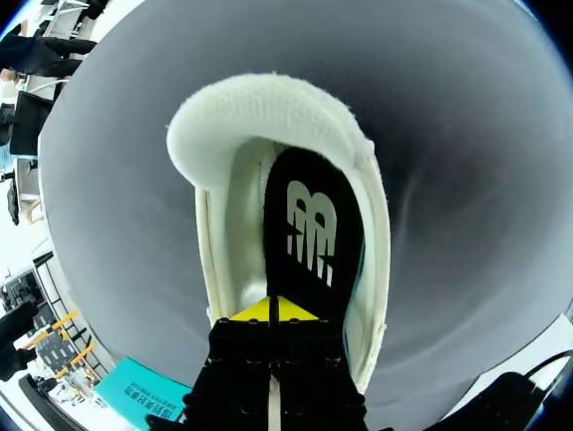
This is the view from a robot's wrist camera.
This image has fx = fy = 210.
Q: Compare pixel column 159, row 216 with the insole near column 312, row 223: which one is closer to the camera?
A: insole near column 312, row 223
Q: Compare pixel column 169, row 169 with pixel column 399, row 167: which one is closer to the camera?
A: pixel column 399, row 167
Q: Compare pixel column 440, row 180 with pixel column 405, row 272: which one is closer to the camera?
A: pixel column 440, row 180
